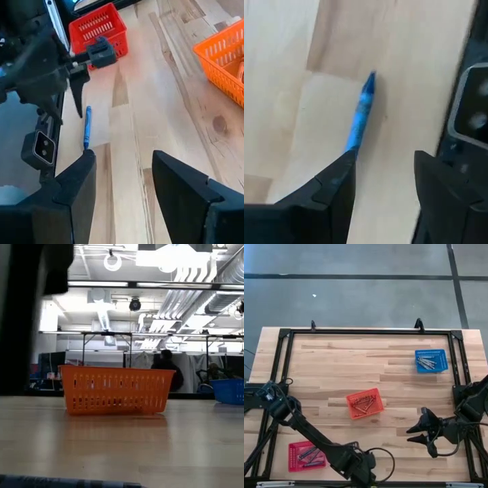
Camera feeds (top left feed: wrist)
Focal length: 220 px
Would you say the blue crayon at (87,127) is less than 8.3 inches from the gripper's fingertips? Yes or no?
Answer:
No
